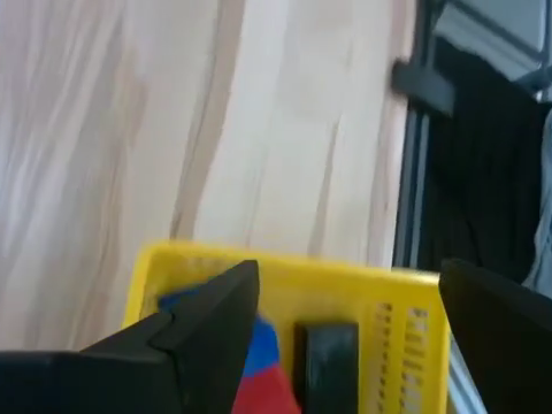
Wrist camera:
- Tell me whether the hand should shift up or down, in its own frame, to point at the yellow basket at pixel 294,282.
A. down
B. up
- A
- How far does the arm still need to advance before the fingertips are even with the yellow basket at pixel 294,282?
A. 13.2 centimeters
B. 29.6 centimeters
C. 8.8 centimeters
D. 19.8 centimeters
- C
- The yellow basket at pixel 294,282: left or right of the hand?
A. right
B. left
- B
